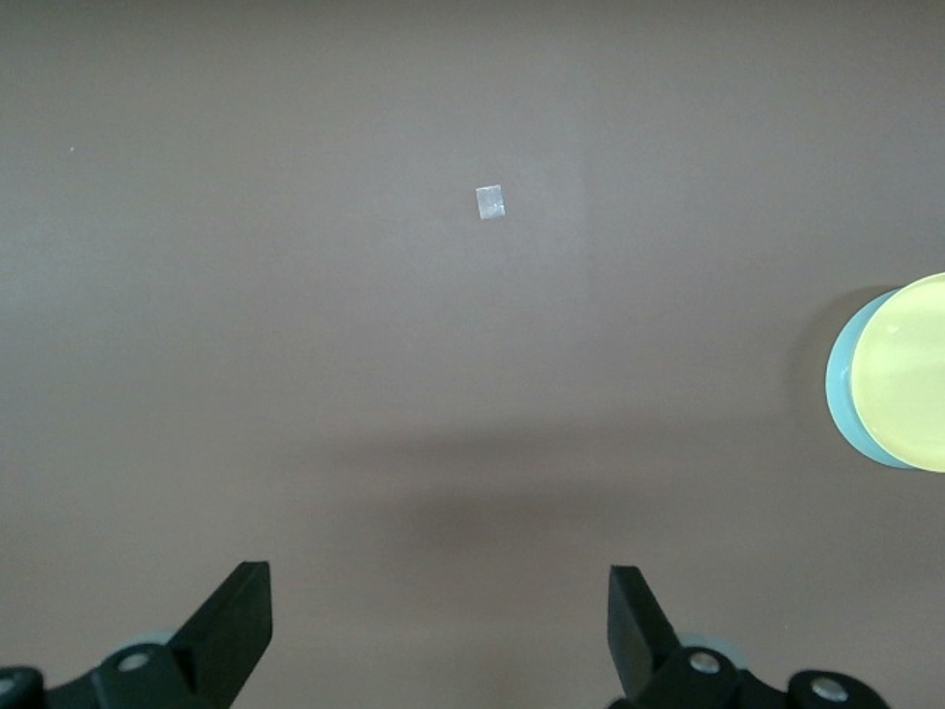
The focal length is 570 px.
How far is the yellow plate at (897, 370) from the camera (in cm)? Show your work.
Actual size: about 15.4 cm
Edges: (897, 293), (897, 457)
Apparent size = 457 - 293 = 164 px
Distance from the camera = focal length * actual size / apparent size = 570 * 15.4 / 164 = 53.5 cm
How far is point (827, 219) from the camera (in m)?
0.536
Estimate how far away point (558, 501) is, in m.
0.580
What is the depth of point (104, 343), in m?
0.581
